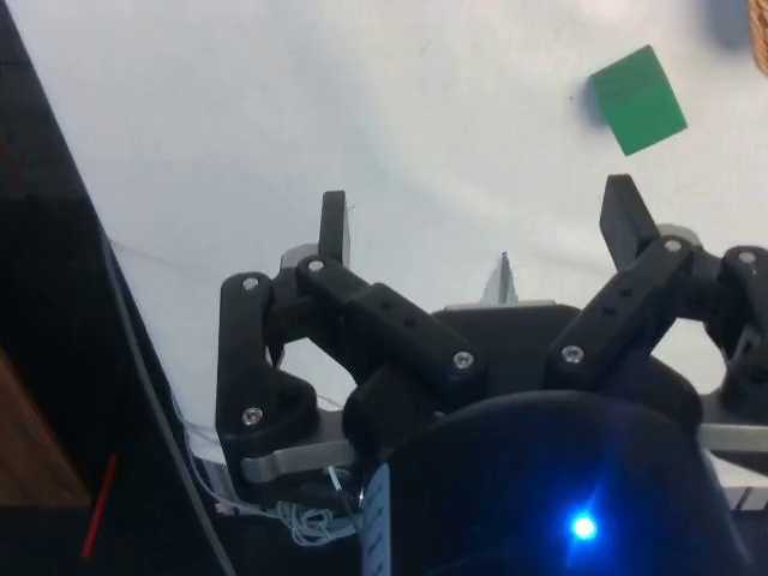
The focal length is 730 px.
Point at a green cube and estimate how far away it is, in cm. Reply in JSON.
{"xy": [636, 96], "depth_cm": 53.1}
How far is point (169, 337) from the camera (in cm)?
80.0
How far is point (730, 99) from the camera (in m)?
0.583
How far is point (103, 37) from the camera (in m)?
0.557
